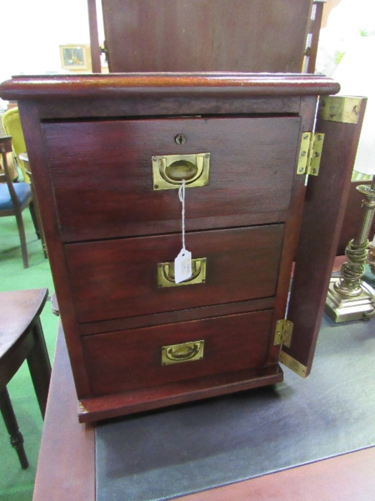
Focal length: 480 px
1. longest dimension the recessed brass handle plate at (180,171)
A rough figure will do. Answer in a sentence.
The real-world length of the recessed brass handle plate at (180,171) comes to approximately 3 in.
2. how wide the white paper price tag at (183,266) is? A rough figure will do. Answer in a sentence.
To fit around the white paper price tag at (183,266), the fingers should spread 1 in.
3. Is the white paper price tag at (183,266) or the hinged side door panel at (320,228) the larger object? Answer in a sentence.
Comparing the real dimensions of the hinged side door panel at (320,228) and the white paper price tag at (183,266), the bigger is the hinged side door panel.
